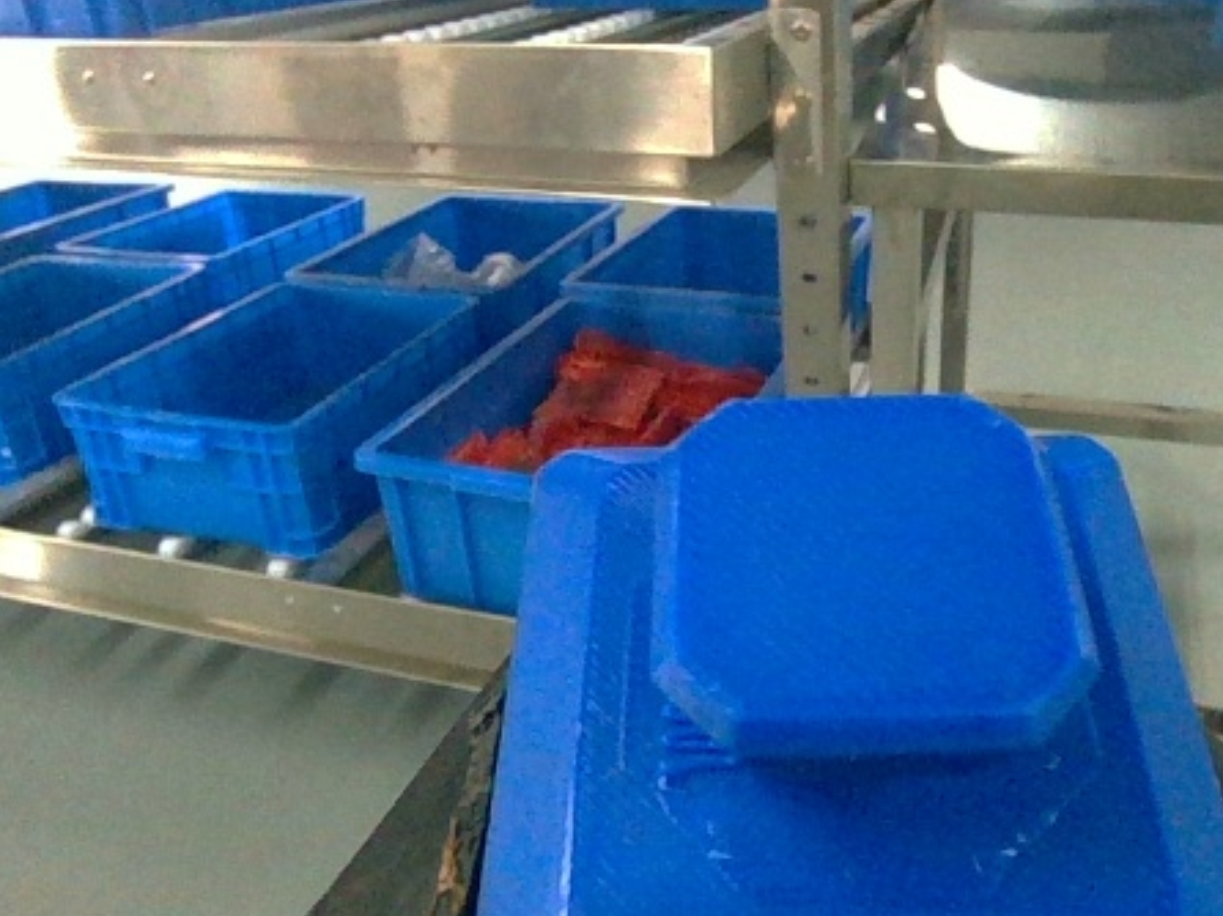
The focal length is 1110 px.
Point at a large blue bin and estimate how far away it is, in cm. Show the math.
Pixel: (843, 815)
Endpoints: (503, 736), (1202, 736)
Span in the image = 1202 - 503 = 699 px
Physical span ≈ 4.4 cm
Distance = focal length · physical span / span in the image = 1110 · 4.4 / 699 = 7.0 cm
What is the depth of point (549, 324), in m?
1.390
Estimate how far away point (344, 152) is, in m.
0.813
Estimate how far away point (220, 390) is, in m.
1.451
